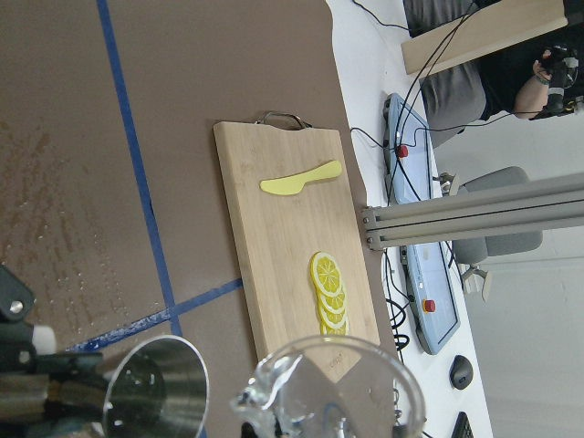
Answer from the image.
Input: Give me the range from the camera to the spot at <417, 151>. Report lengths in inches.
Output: Maybe 43.5in.
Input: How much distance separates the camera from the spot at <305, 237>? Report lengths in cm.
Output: Somewhere near 52.7cm.
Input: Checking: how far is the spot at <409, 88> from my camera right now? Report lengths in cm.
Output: About 121.1cm from the camera.
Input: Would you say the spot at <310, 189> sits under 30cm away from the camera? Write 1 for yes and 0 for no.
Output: 0
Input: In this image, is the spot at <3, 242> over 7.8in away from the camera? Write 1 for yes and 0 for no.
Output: 1
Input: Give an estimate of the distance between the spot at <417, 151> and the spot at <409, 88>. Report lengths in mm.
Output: Around 222mm.
